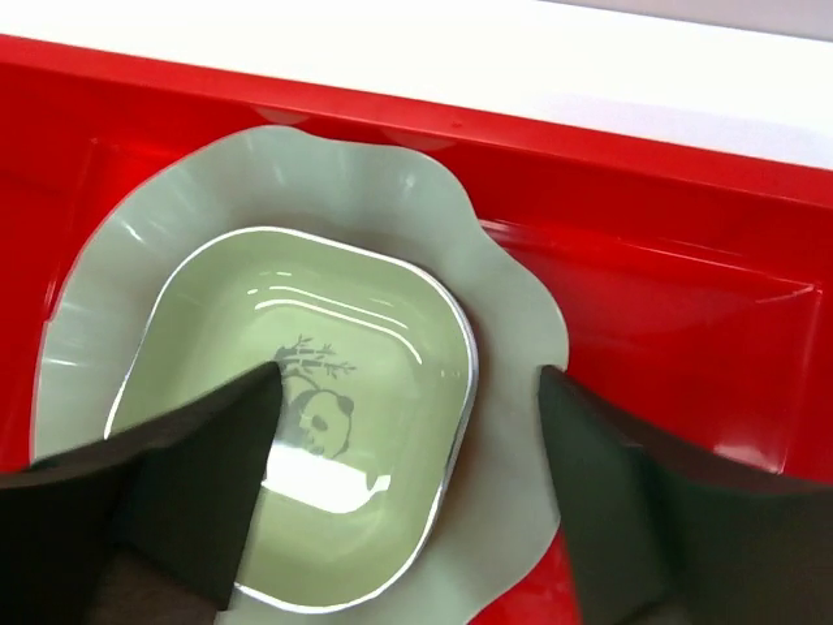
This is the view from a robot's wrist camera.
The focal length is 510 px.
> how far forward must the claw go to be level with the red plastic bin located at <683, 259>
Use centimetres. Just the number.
9.0
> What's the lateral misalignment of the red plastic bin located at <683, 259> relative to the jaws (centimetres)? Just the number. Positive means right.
12.5
